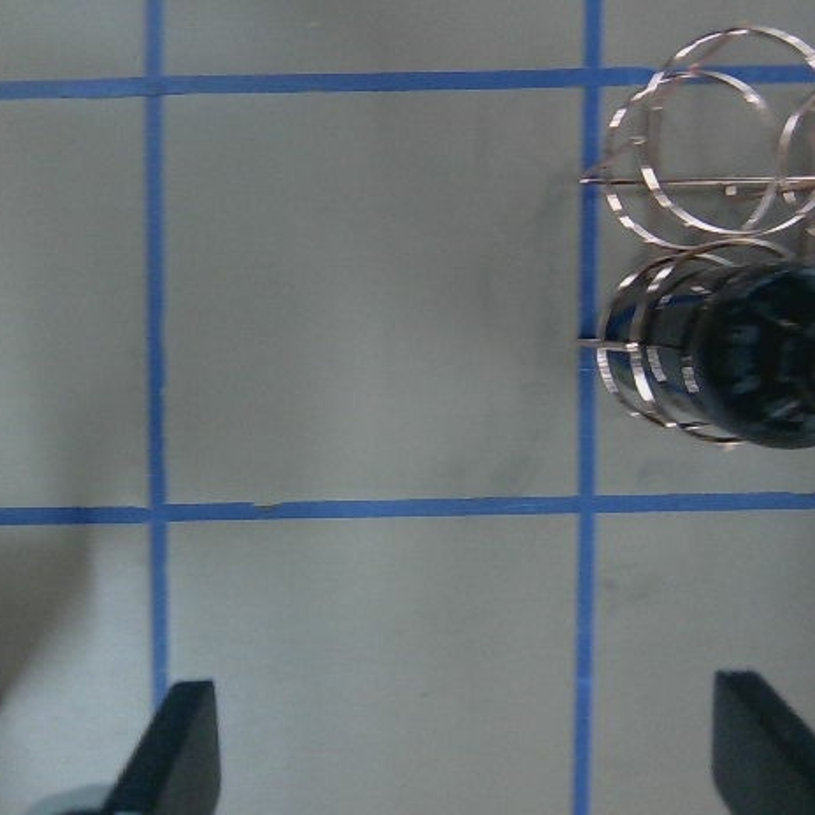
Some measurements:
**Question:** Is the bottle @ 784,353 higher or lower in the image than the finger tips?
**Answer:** Higher.

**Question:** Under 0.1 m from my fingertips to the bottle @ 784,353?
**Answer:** Nope.

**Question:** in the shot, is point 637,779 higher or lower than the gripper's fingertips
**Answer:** Lower.

